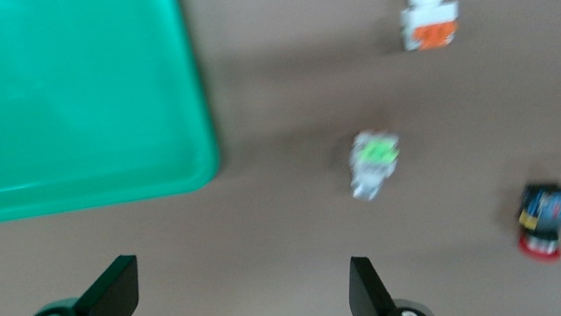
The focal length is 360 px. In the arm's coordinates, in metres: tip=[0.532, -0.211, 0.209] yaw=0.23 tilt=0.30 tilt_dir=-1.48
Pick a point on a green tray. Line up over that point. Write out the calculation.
Green tray: at (88, 117)
Spot straight below the gripper: (265, 109)
Offset right in the picture ≈ -0.185 m
Offset up in the picture ≈ -0.009 m
Picture right, in the arm's axes = (cos(yaw), sin(yaw)) = (cos(0.23), sin(0.23)) = (0.974, 0.228)
Picture up, in the arm's axes = (-sin(yaw), cos(yaw)) = (-0.228, 0.974)
Move = offset right × picture right + offset up × picture up = -0.185 × (0.974, 0.228) + (-0.009) × (-0.228, 0.974) = (-0.178, -0.051) m
Goal = tip + move = (0.532, -0.211) + (-0.178, -0.051) = (0.354, -0.262) m
Distance to move = √((-0.178)² + (-0.051)²) = 0.185 m
Lined up already (within 0.02 m)? 0.185 ≥ 0.02, so no
